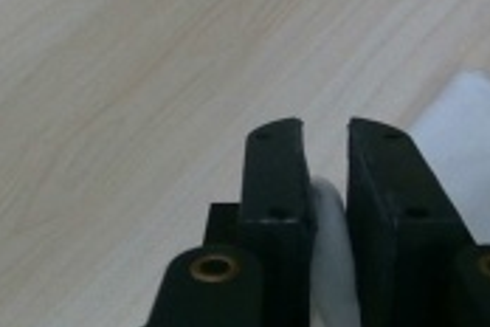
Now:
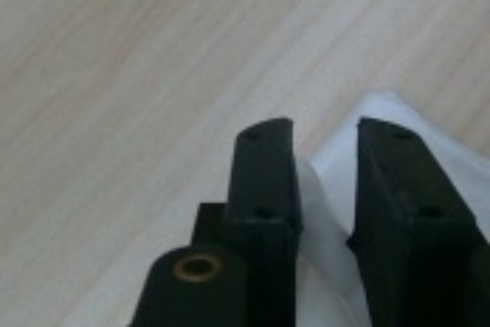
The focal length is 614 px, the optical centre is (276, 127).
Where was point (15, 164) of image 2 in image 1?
[168, 126]
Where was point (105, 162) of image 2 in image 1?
[242, 124]
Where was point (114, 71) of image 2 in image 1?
[247, 53]
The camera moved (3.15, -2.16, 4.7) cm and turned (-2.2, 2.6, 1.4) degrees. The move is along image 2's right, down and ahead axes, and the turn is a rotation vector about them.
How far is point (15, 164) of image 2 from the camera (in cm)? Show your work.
Same point in image 1: (168, 126)
Lens distortion: small
With the camera's turn undone = (168, 126) rotated by (2.2, -2.6, -1.4) degrees = (139, 105)
Shift in x = 139 - 15 = 124 px
Pixels from centre = 139 - 276 = -137 px
Depth = (focal length · move right - pixels from centre · move ahead) / shift = (614 · 3.15 - (-137) · 4.7) / 124 = (1934.1 - (-643.9)) / 124 = 2578 / 124 = 20.8 cm
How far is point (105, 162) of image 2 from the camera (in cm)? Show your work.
Same point in image 1: (242, 124)
Lens distortion: small
With the camera's turn undone = (242, 124) rotated by (2.2, -2.6, -1.4) degrees = (214, 102)
Shift in x = 214 - 105 = 109 px
Pixels from centre = 214 - 276 = -62 px
Depth = (focal length · move right - pixels from centre · move ahead) / shift = (614 · 3.15 - (-62) · 4.7) / 109 = (1934.1 - (-291.4)) / 109 = 2225.5 / 109 = 20.4 cm
